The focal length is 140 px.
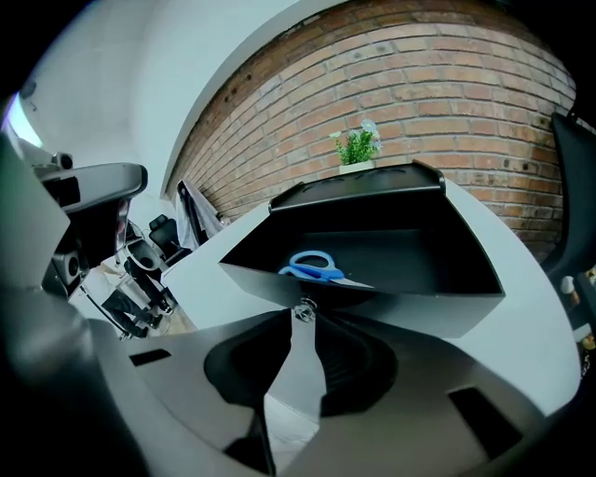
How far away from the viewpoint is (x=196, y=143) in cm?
86.4

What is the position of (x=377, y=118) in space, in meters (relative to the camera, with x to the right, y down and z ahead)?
(0.276, -0.421, 0.363)

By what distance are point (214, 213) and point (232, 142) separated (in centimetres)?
73.1

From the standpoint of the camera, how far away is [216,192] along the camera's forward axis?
1.097 metres

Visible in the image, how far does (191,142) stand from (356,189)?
143.4 cm

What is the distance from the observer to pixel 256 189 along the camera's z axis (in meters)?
0.849

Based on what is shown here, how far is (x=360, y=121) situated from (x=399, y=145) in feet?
0.541

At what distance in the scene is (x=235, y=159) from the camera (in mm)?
786

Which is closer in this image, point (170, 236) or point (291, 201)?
point (291, 201)

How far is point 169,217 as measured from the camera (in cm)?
210.6

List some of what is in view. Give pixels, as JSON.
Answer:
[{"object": "scissors", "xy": [312, 265]}]

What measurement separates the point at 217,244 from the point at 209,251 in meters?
0.037

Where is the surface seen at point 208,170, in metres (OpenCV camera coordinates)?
(-0.755, -0.575, 0.982)

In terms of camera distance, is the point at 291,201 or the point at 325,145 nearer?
the point at 291,201

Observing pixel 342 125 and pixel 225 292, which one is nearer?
pixel 225 292

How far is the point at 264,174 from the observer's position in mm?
749

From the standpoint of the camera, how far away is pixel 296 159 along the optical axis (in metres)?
0.610

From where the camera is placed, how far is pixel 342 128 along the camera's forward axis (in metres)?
0.440
